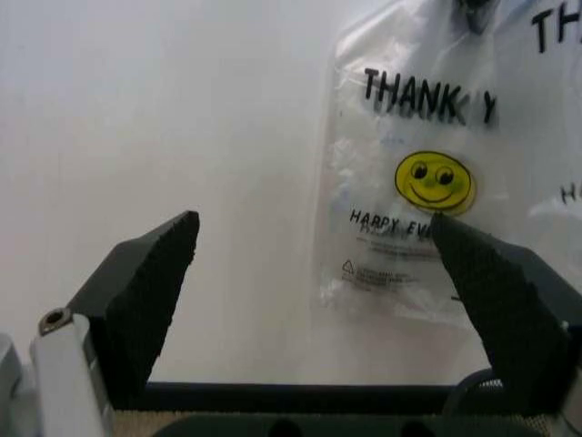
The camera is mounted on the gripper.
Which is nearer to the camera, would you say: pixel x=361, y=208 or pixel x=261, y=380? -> pixel x=361, y=208
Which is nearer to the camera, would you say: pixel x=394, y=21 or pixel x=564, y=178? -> pixel x=394, y=21
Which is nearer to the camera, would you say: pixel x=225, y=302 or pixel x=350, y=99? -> pixel x=350, y=99
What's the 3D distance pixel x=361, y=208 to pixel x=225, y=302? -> 10.3 inches
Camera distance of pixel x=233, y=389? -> 22.2 inches
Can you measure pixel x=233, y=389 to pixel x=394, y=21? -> 20.9 inches
